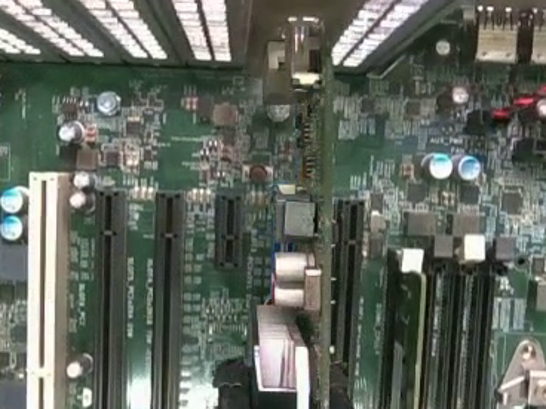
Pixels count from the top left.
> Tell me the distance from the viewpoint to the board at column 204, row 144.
8.0 inches
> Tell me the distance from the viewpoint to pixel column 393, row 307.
7.9 inches
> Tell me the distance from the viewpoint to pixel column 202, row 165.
8.0 inches
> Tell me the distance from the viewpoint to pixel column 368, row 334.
8.2 inches
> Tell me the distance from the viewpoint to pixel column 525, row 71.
8.0 inches
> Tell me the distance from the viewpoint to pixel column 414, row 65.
8.1 inches
